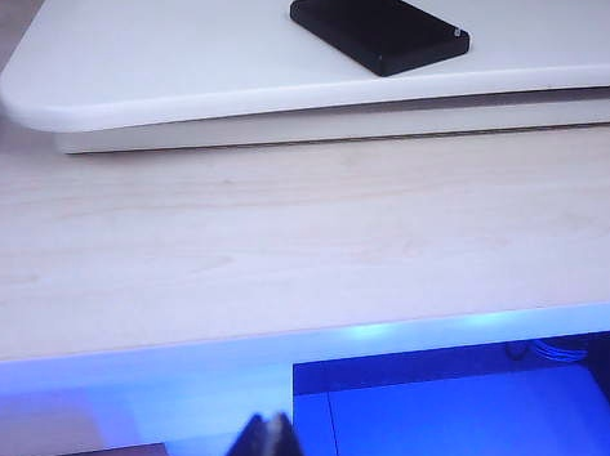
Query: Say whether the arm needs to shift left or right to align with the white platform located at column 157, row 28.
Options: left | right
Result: left
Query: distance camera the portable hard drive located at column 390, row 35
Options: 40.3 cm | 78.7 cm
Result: 40.3 cm
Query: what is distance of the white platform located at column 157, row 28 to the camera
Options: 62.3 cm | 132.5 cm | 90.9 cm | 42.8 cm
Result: 42.8 cm
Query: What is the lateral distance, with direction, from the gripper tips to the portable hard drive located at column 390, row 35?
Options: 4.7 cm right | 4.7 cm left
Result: 4.7 cm right
